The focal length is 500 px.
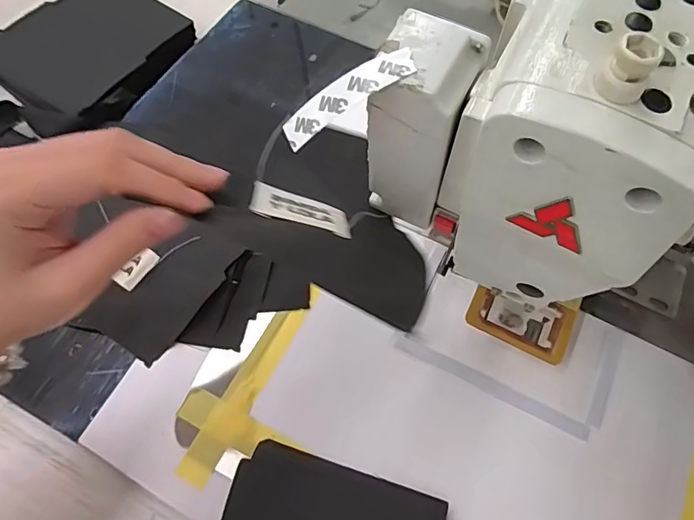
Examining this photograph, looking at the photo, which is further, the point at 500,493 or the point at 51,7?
the point at 51,7

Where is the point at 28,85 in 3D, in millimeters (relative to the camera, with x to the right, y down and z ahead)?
(-349, -197, 573)

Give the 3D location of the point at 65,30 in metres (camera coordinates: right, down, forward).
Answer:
(-0.319, -0.265, 0.580)

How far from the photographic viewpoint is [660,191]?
187 mm

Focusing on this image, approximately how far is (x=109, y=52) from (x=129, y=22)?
4.2 cm

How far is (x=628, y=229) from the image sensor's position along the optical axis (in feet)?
0.697

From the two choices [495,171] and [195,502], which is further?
[195,502]

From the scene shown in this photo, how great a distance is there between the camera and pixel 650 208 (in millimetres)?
197

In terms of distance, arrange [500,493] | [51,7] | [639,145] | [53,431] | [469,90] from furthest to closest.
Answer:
[51,7]
[53,431]
[500,493]
[469,90]
[639,145]

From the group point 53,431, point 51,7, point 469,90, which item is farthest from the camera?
point 51,7

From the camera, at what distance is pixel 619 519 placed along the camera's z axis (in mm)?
365

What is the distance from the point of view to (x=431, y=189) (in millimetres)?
276

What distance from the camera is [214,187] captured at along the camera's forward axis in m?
0.230

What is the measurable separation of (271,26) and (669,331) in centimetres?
50.9

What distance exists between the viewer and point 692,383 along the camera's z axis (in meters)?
0.391

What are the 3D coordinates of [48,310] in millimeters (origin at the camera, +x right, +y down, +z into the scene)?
(-120, 19, 218)

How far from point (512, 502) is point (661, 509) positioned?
0.352 feet

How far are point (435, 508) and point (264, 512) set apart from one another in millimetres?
118

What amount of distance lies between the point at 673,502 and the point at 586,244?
25.7cm

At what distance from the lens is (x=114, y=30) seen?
0.593 m

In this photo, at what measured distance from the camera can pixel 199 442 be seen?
0.395m

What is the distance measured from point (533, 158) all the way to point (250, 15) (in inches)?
18.71

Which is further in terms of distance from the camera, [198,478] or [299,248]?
[299,248]
